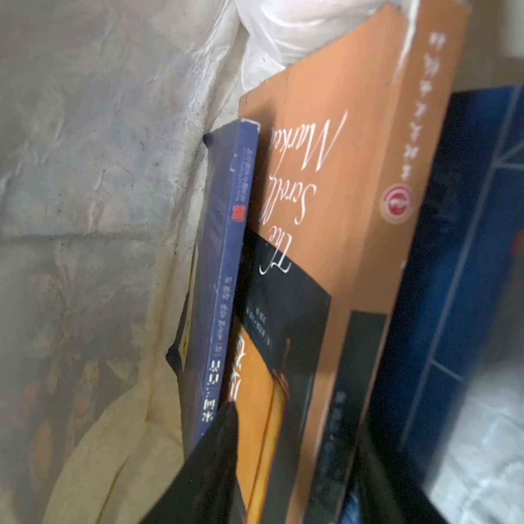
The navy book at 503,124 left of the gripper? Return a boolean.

false

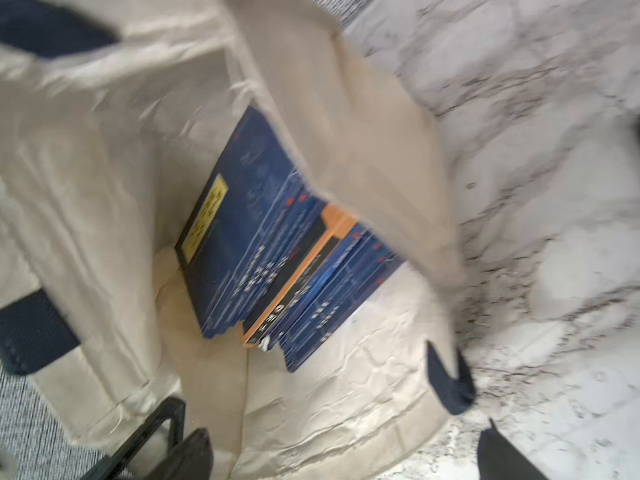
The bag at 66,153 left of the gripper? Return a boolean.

true

